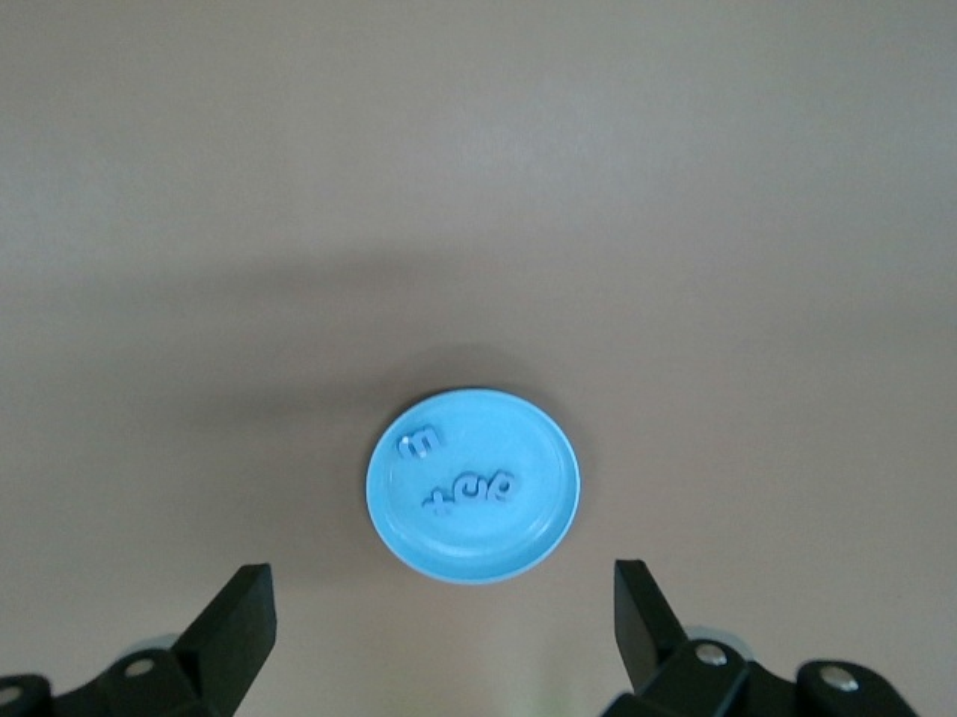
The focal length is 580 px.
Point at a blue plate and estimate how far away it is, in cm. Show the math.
Pixel: (473, 486)
Edges: (367, 486), (579, 486)
Span in the image = 579 - 367 = 212 px
Real span ≈ 19.7 cm
Depth = focal length · real span / span in the image = 580 · 19.7 / 212 = 53.9 cm
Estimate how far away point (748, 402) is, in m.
0.55
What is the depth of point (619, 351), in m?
0.53
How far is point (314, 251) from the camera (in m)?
0.50
